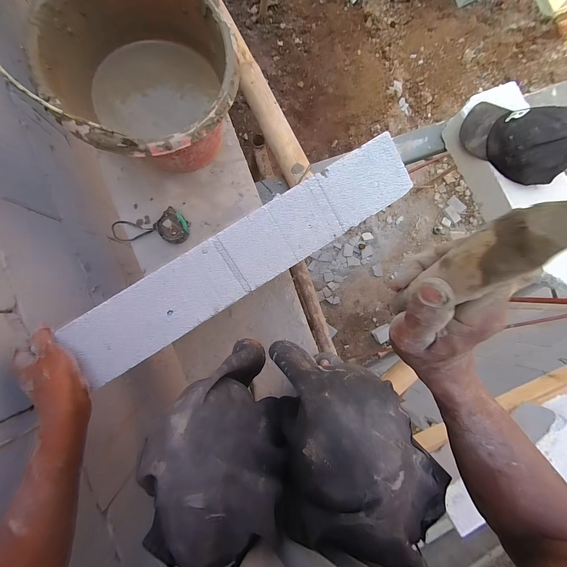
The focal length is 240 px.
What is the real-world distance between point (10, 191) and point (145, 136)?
1.077 ft

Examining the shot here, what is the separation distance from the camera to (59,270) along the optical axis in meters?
0.55

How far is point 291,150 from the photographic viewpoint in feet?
2.22

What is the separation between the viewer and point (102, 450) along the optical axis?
47.5cm

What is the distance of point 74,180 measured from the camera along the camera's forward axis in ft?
2.36

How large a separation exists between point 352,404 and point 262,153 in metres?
0.78

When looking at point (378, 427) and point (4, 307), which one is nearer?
point (378, 427)

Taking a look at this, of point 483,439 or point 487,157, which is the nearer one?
point 483,439

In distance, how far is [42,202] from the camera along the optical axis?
0.58 metres

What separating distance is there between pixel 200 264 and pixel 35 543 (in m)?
0.33

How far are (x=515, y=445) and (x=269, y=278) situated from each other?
0.32m

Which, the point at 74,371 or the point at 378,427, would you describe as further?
the point at 74,371

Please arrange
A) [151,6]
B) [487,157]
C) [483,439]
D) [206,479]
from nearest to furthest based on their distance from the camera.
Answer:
[206,479]
[483,439]
[151,6]
[487,157]

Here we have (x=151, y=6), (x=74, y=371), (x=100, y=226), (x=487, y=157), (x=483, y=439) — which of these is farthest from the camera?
(x=100, y=226)

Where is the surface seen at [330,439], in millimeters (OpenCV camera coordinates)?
(38, 126, 195)

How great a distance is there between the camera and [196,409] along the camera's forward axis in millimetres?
211

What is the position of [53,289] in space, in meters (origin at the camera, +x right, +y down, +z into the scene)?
(-0.483, 0.012, 0.510)

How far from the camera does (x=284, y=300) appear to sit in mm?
573

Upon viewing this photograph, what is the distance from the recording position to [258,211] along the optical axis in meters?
0.35

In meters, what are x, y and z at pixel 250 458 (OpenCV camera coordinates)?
(-0.028, 0.145, 0.201)

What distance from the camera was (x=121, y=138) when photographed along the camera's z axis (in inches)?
13.48

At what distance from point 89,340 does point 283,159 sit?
24.21 inches

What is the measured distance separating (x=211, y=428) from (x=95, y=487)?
1.451 ft
